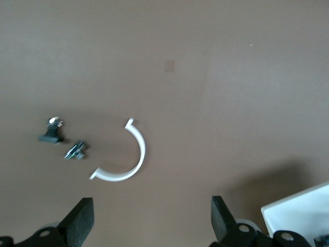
Can you confirm the drawer @ 300,215 lies to the right of the end effector? (yes/no)
Answer: yes
Up or down, and how much, to bring the fingers in line with the drawer @ 300,215 in the wrist camera picture? In inches, please. A rough figure will do.
Answer: 6 down
